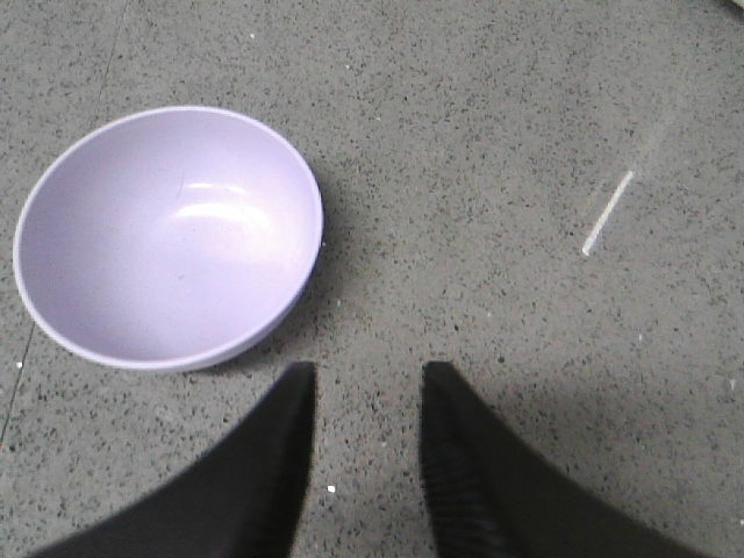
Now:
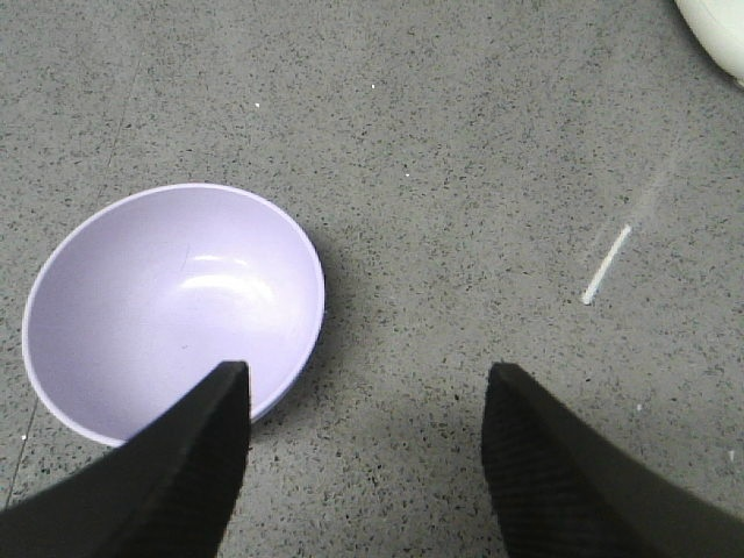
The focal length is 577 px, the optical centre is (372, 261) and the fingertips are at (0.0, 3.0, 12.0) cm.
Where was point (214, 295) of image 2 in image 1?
[211, 225]
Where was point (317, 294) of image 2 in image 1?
[315, 225]
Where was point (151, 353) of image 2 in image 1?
[148, 283]
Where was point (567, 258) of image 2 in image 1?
[571, 191]
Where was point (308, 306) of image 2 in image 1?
[307, 237]
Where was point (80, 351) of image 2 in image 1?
[75, 278]
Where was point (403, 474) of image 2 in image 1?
[403, 401]
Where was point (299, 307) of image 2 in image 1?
[297, 238]
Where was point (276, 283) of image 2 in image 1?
[274, 213]
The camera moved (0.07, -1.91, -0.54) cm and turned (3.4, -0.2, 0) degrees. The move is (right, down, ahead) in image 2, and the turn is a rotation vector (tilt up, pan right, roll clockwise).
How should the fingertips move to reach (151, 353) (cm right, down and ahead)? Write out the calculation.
In image 1: (148, 283)
Lens distortion: small
Without the rotation = (148, 283) rotated by (-3.4, 0.2, 0) degrees = (149, 317)
Disparity in y = 317 - 353 = -36 px
Pixels from centre = 317 - 261 = 56 px
Depth = (focal length * move down - pixels from centre * move ahead) / disparity = (577 * (-1.91) - 56 * (-0.54)) / (-36) = (-1102.07 - (-30.24)) / (-36) = -1071.83 / (-36) = 29.8 cm
Right of the camera = (x - centre x) * depth / focal length = (151 - 372) * 29.8 / 577 = -11.4 cm
Down from the camera = (y - centre y) * depth / focal length = (353 - 261) * 29.8 / 577 = 4.8 cm
Offset = (right, down, depth) - fingertips = (-11.4, 4.8, 29.8) - (0.0, 3.0, 12.0) = (-11.4, 1.8, 17.8) cm
If I closed now, would that point be between the fingertips? no
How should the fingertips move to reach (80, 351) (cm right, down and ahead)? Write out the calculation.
In image 1: (75, 278)
Lens distortion: small
Without the rotation = (75, 278) rotated by (-3.4, 0.2, 0) degrees = (77, 312)
Disparity in y = 312 - 351 = -39 px
Pixels from centre = 312 - 261 = 51 px
Depth = (focal length * move down - pixels from centre * move ahead) / disparity = (577 * (-1.91) - 51 * (-0.54)) / (-39) = (-1102.07 - (-27.54)) / (-39) = -1074.53 / (-39) = 27.6 cm
Right of the camera: about -13.8 cm
Down from the camera: about 4.2 cm
Offset = (right, down, depth) - fingertips = (-13.8, 4.2, 27.6) - (0.0, 3.0, 12.0) = (-13.8, 1.2, 15.6) cm
If I closed now, would that point be between the fingertips? no
